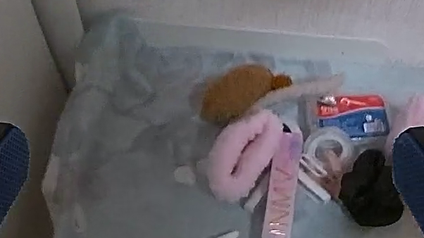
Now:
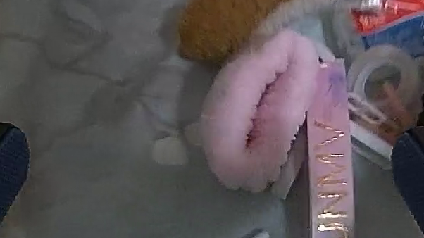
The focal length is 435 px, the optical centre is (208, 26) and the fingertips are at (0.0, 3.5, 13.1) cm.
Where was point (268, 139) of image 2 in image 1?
[245, 174]
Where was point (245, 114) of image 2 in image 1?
[233, 156]
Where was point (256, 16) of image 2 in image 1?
[251, 98]
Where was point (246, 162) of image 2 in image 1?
[230, 185]
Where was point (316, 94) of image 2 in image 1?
[279, 150]
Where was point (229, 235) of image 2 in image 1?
[213, 230]
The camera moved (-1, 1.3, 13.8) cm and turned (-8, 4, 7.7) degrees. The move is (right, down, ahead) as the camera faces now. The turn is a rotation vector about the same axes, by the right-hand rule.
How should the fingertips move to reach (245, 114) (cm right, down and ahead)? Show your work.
In image 1: (233, 156)
Lens distortion: too large to triangulate
Depth ≈ 20.4 cm
Right of the camera = (x − centre x) × depth ÷ focal length = (245 − 208) × 20.4 ÷ 435 = 1.7 cm
Down from the camera = (y − centre y) × depth ÷ focal length = (114 − 26) × 20.4 ÷ 435 = 4.1 cm
From the fingertips = (right, down, depth) − fingertips = (1.7, 4.1, 20.4) − (0.0, 3.5, 13.1) = (1.7, 0.6, 7.3) cm
If I closed now, would that point be between the fingertips? no
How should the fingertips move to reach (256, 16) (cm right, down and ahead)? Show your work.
In image 1: (251, 98)
Lens distortion: too large to triangulate
Depth ≈ 24.2 cm
Right of the camera = (x − centre x) × depth ÷ focal length = (256 − 208) × 24.2 ÷ 435 = 2.7 cm
Down from the camera = (y − centre y) × depth ÷ focal length = (16 − 26) × 24.2 ÷ 435 = -0.6 cm
From the fingertips = (right, down, depth) − fingertips = (2.7, -0.6, 24.2) − (0.0, 3.5, 13.1) = (2.7, -4.1, 11.1) cm
If I closed now, would that point be between the fingertips? no
